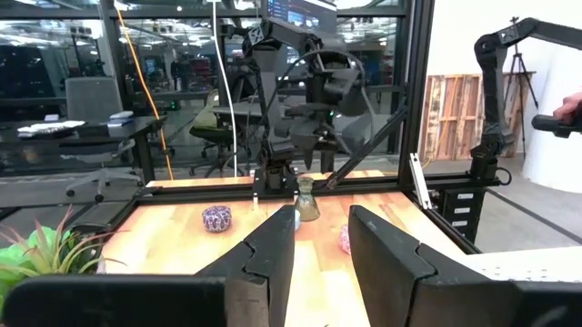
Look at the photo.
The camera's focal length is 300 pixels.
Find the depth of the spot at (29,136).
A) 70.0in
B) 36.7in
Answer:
A
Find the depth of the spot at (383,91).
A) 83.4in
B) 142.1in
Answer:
B
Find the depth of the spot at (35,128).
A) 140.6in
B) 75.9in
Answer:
B
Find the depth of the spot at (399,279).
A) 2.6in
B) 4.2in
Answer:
A
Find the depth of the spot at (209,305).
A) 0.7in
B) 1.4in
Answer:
B
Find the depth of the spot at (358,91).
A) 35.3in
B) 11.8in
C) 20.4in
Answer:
C
